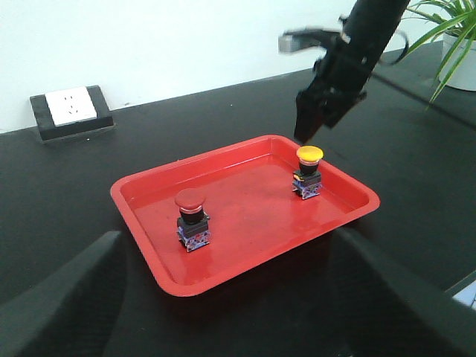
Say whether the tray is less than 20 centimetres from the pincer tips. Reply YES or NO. NO
